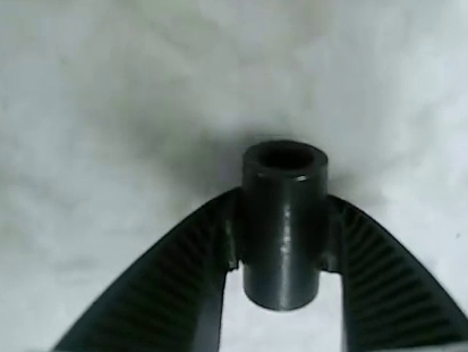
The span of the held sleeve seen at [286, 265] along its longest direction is 39 millimetres.
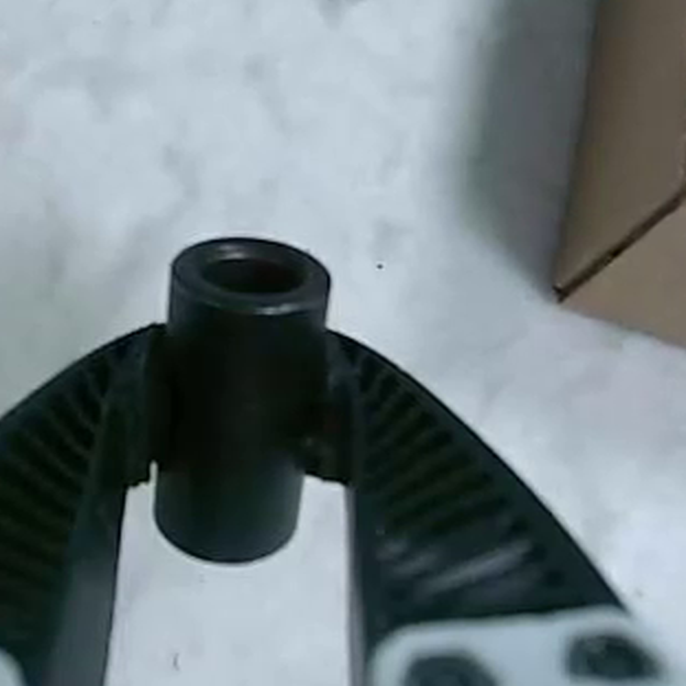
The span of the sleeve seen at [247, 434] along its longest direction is 41 millimetres.
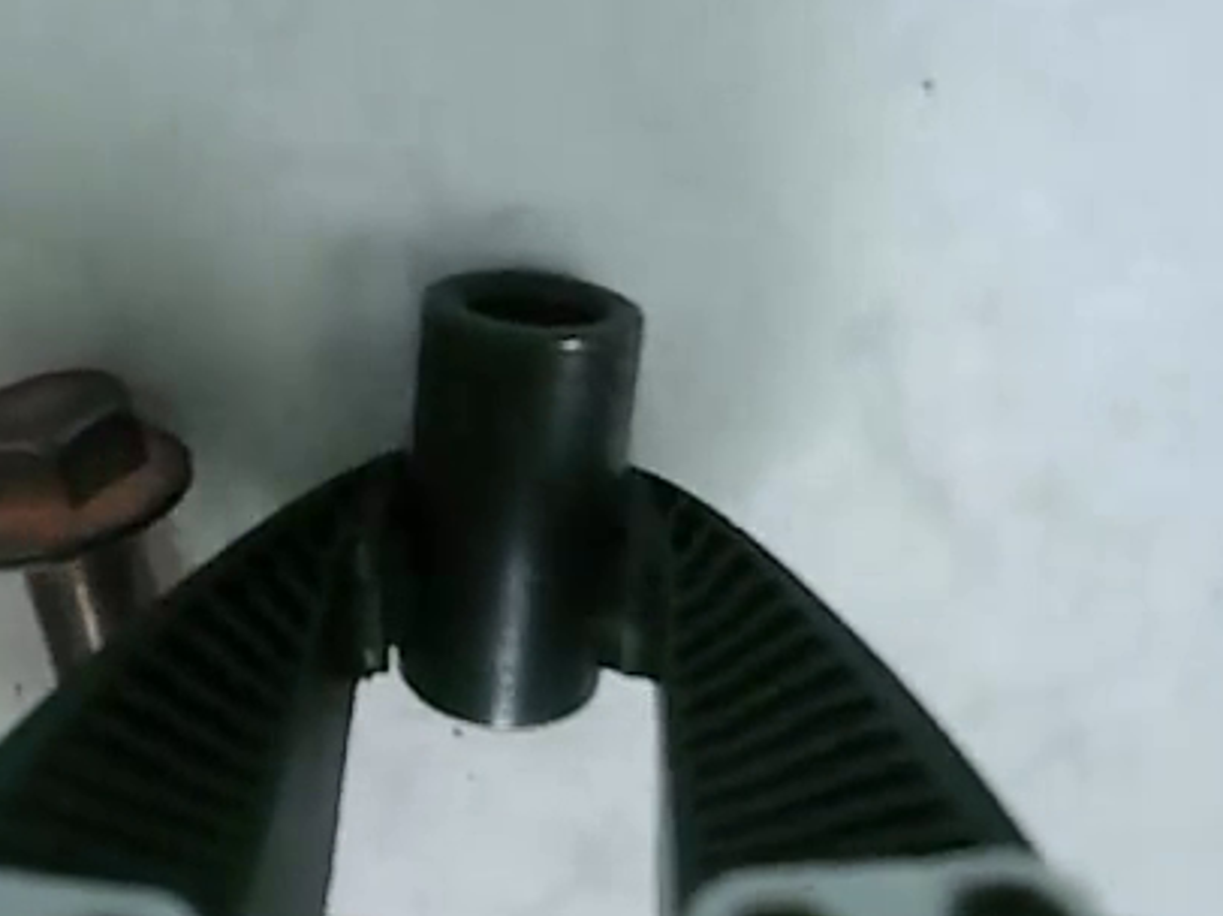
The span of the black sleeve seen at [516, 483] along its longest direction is 40 millimetres.
